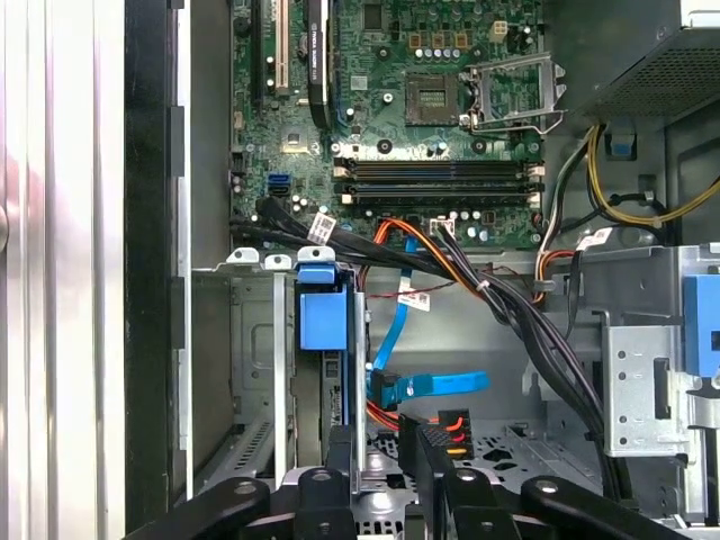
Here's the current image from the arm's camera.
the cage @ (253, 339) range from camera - 36.5 cm
